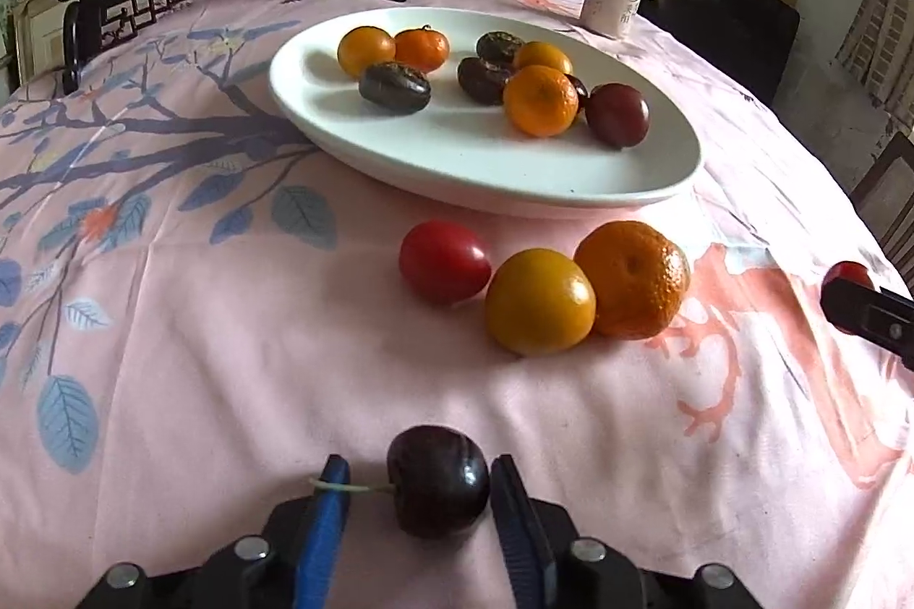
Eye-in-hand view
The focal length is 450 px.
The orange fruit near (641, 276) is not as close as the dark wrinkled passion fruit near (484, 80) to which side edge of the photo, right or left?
left

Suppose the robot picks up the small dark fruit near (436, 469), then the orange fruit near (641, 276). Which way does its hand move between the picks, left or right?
right

